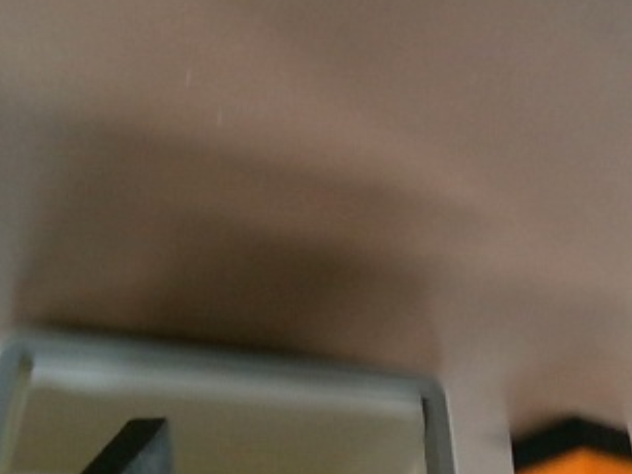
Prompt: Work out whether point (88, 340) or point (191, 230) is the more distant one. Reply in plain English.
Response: Point (88, 340) sits farther back.

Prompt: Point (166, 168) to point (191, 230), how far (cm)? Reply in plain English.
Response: roughly 5.1 cm

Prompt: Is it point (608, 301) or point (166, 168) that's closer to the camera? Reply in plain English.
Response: Point (166, 168) is nearer the lens.

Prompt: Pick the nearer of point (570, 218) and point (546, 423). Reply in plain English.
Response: Closer: point (570, 218)

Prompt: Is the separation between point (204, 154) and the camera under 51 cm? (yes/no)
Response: yes

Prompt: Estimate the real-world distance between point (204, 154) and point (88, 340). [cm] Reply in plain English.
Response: Roughly 19.4 cm in a straight line.

